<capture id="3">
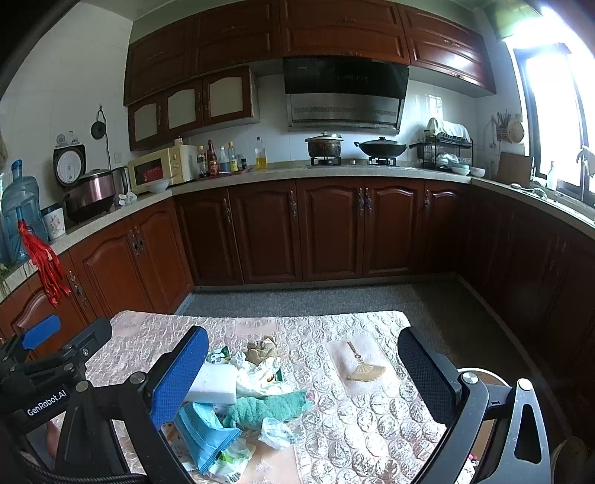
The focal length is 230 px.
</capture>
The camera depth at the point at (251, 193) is 126.6cm.
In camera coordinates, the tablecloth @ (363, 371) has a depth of 36.8cm.
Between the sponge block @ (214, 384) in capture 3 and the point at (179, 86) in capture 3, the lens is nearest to the sponge block @ (214, 384) in capture 3.
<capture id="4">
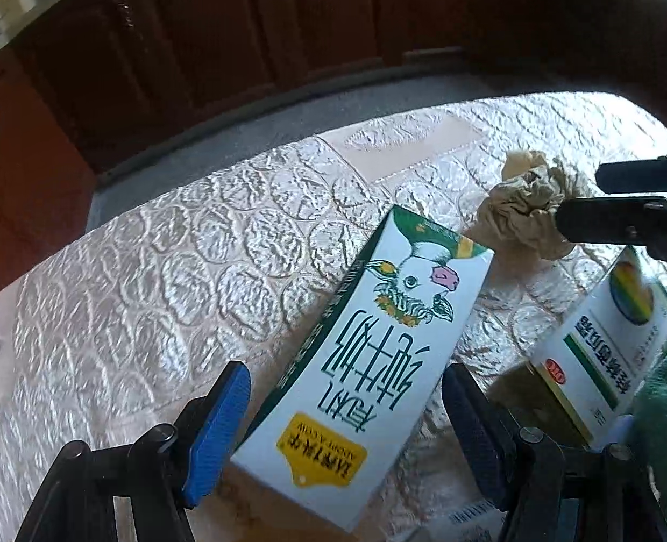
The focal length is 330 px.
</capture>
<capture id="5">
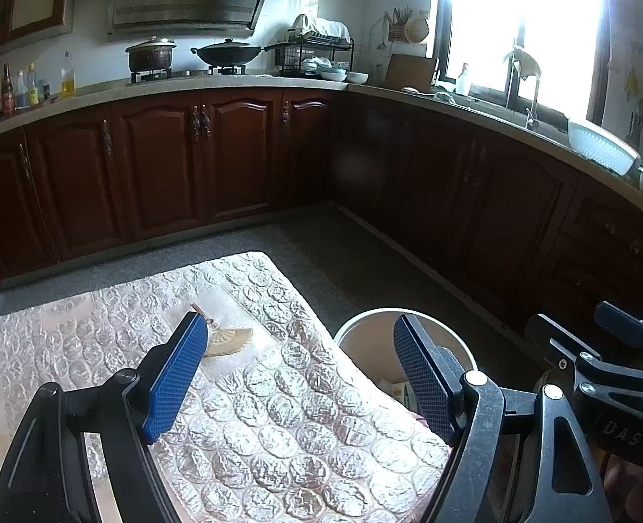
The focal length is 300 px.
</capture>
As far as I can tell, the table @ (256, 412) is 27.4cm from the camera.
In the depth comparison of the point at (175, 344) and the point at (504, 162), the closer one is the point at (175, 344).
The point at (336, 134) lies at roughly 160.3cm from the camera.
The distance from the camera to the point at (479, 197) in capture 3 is 110.1cm.
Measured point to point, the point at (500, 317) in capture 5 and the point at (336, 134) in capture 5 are 129.3cm apart.
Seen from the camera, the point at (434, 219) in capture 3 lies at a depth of 131.4cm.
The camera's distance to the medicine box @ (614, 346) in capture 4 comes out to 10.1cm.
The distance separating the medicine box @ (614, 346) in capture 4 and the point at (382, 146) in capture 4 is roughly 17.4cm.
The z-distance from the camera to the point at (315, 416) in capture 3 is 29.8cm.
